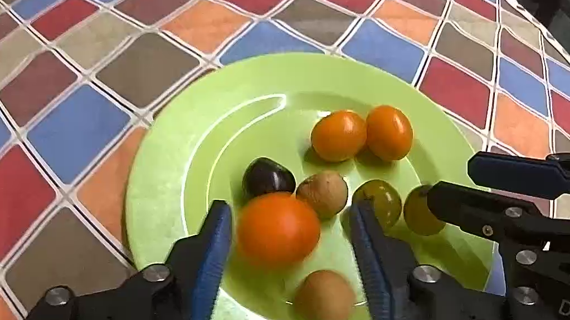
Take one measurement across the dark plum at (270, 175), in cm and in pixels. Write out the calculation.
Actual size: about 2.7 cm
Endpoints: (242, 181), (291, 172)
Size in the image = sqrt((291 - 242)^2 + (181 - 172)^2) = 50 px
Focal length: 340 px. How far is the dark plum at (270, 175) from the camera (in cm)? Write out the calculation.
Depth = focal length * actual size / size in the image = 340 * 2.7 / 50 = 18.4 cm
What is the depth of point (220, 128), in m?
0.212
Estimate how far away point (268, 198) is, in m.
0.148
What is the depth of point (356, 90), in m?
0.243
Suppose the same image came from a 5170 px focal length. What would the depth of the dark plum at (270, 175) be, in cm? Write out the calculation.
Depth = focal length * actual size / size in the image = 5170 * 2.7 / 50 = 279.2 cm
